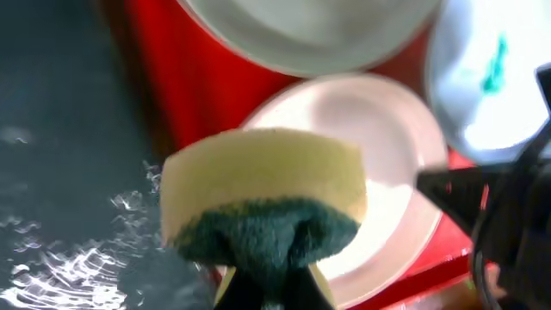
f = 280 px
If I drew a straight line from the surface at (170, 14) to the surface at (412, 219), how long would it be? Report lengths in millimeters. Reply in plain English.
The direct distance between the surface at (170, 14) and the surface at (412, 219) works out to 239 mm.
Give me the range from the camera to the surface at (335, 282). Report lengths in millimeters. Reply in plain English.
From where the picture was taken, the surface at (335, 282) is about 241 mm away.
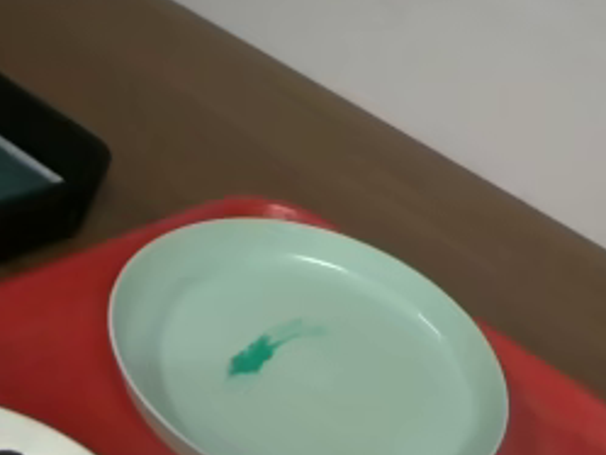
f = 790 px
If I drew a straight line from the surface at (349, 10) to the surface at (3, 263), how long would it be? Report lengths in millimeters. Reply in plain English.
The direct distance between the surface at (349, 10) and the surface at (3, 263) works out to 400 mm.
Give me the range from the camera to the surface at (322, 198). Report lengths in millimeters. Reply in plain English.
From where the picture was taken, the surface at (322, 198) is about 536 mm away.
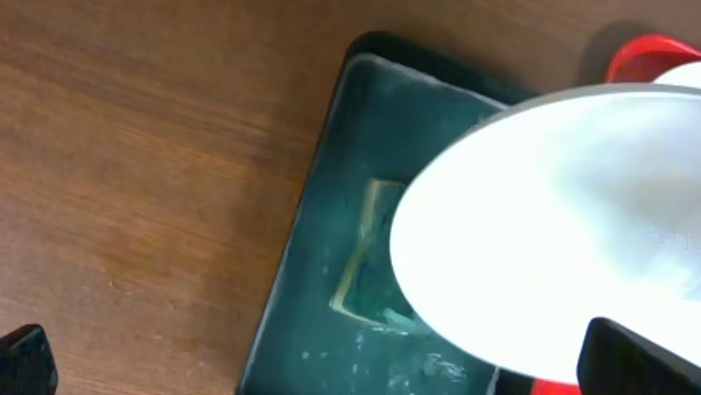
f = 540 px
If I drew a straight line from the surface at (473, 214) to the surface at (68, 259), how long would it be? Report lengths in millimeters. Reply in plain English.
The direct distance between the surface at (473, 214) and the surface at (68, 259) works out to 255 mm.
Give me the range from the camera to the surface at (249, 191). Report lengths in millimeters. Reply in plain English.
From where the picture was taken, the surface at (249, 191) is about 366 mm away.
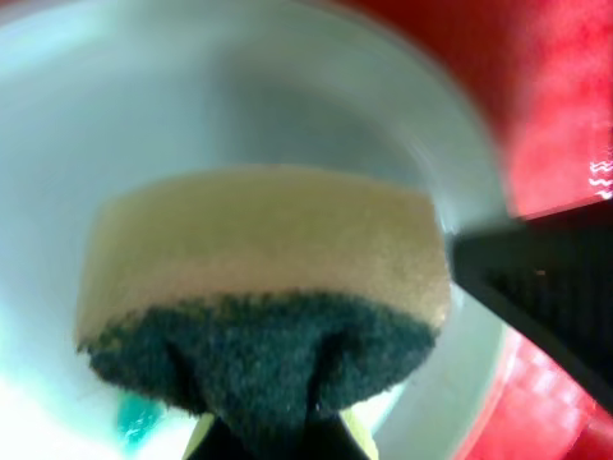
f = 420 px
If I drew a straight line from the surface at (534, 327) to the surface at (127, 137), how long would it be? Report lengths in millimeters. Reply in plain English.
The direct distance between the surface at (534, 327) and the surface at (127, 137) works out to 122 mm.
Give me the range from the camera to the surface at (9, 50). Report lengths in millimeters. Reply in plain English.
From where the picture was taken, the surface at (9, 50) is about 83 mm away.
